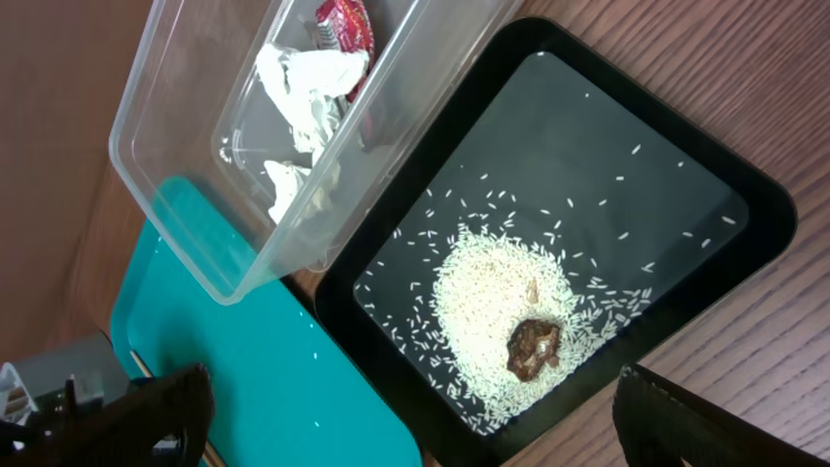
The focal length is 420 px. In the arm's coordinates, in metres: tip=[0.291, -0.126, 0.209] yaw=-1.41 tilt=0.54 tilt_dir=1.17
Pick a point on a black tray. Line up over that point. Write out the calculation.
Black tray: at (759, 203)
Where the gripper would land: (558, 242)
Gap right in the image ≈ 0.104 m
Gap up in the image ≈ 0.032 m
Image right, in the arm's axes = (cos(yaw), sin(yaw)) = (cos(-1.41), sin(-1.41)) = (0.160, -0.987)
Image up, in the arm's axes = (-sin(yaw), cos(yaw)) = (0.987, 0.160)
Move = gap right · image right + gap up · image up = 0.104 · (0.160, -0.987) + 0.032 · (0.987, 0.160) = (0.048, -0.098) m
Target = tip + move = (0.291, -0.126) + (0.048, -0.098) = (0.339, -0.224) m
Length of the move = √(0.048² + (-0.098)²) = 0.109 m
Lined up already (within 0.02 m)? 0.109 ≥ 0.02, so no
